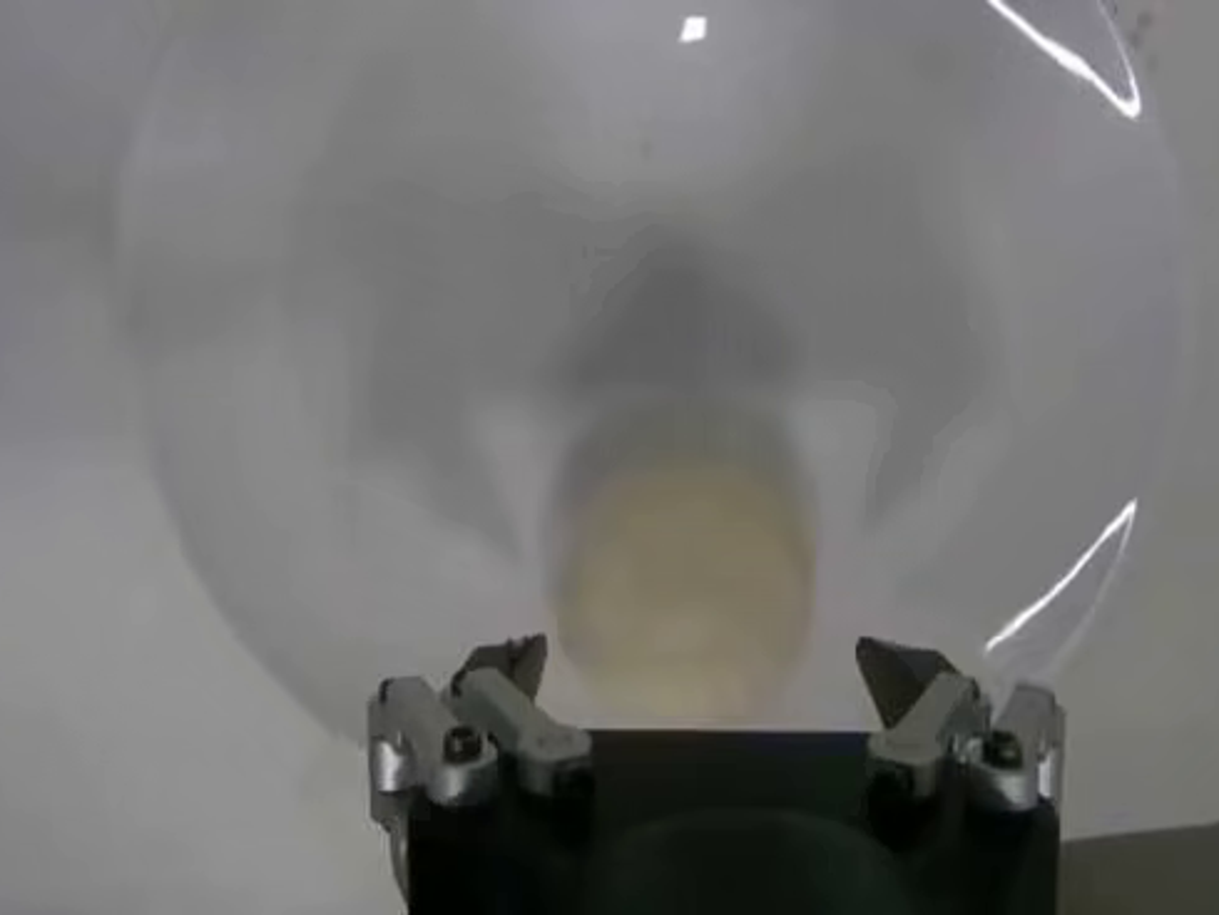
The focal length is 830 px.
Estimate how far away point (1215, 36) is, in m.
0.283
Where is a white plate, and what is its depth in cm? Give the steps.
Location: (416, 167)
Opposite edges: (145, 367), (1177, 367)
Apparent span = 1177 - 145 = 1032 px
Physical span ≈ 32.1 cm
Depth = focal length * physical span / apparent span = 830 * 32.1 / 1032 = 25.8 cm
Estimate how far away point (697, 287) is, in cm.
26.1
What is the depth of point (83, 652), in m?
0.246
